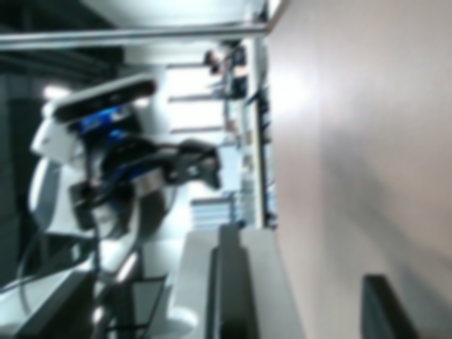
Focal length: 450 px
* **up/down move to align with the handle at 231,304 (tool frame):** Down: 0.037 metres
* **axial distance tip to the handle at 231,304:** 0.051 metres
